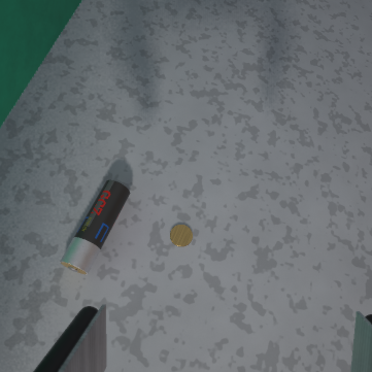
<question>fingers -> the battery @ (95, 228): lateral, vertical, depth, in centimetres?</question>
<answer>8.8 centimetres left, 0.9 centimetres up, 13.0 centimetres forward</answer>
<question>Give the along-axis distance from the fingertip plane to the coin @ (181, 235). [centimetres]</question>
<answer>16.0 centimetres</answer>
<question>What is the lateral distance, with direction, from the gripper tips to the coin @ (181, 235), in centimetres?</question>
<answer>2.9 centimetres left</answer>
